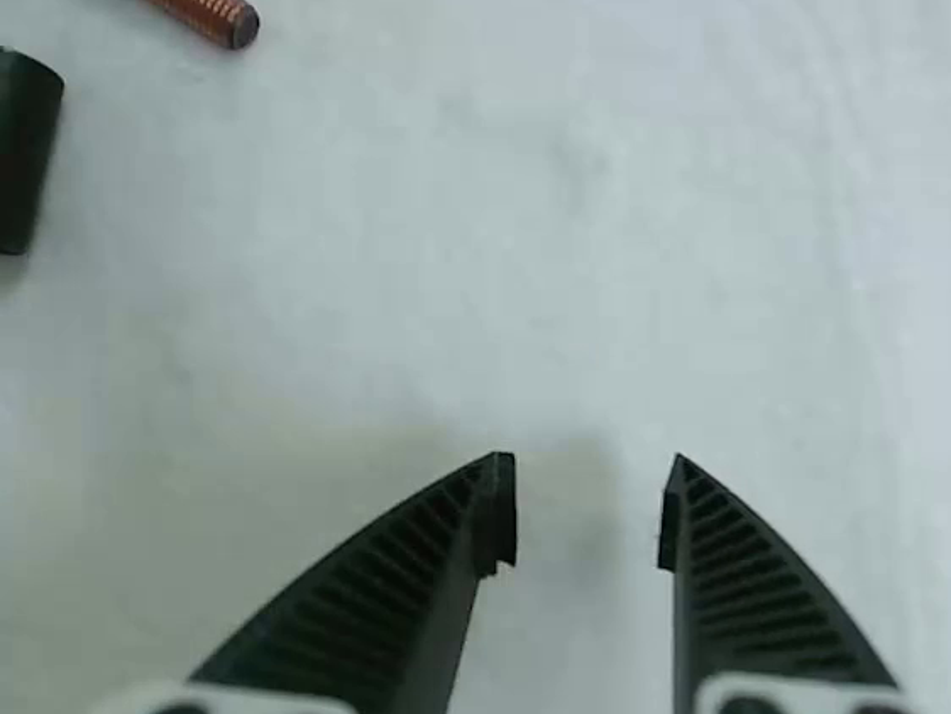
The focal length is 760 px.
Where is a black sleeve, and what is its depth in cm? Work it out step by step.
Pixel: (26, 149)
Edges: (32, 58), (32, 242)
Span in pixels = 242 - 58 = 184 px
Actual span: about 3.5 cm
Distance = focal length * actual span / span in pixels = 760 * 3.5 / 184 = 14.5 cm
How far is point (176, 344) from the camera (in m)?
0.143
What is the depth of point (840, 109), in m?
0.149
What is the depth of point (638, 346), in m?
0.144
